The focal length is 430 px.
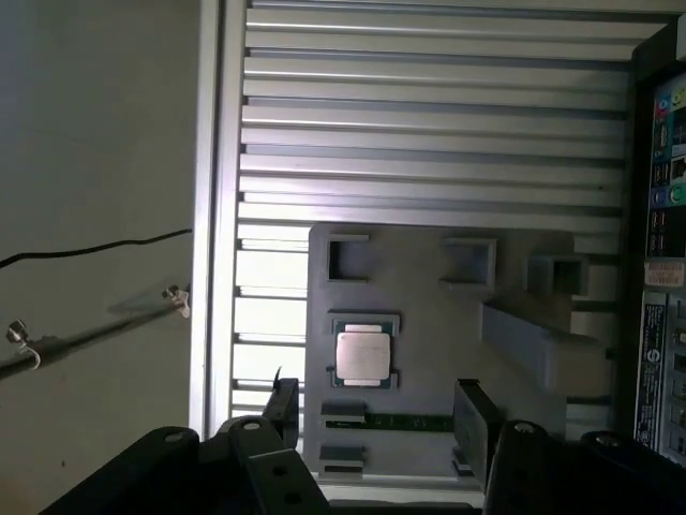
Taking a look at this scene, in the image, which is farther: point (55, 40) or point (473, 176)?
point (55, 40)

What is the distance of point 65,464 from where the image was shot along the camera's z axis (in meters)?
1.236

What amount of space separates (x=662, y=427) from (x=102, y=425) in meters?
1.354

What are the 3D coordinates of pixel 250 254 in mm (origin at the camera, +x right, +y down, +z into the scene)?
(-79, -7, 356)

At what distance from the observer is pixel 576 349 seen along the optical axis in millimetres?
209

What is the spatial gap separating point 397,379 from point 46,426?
4.363 ft

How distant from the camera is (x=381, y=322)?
13.36 inches

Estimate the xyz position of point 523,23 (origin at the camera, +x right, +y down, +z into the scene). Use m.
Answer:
(0.147, -0.196, 0.343)

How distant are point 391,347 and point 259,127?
0.697 ft

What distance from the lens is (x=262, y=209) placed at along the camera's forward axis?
354 mm

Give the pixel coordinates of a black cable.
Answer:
(97,250)

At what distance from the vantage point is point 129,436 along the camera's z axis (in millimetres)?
1224

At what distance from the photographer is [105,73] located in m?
1.184

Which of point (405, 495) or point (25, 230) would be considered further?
point (25, 230)

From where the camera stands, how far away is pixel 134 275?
120.1cm

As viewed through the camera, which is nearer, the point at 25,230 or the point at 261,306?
the point at 261,306

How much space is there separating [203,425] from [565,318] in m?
0.318

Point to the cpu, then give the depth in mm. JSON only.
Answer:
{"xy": [361, 354], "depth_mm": 335}

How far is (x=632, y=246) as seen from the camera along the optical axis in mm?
334
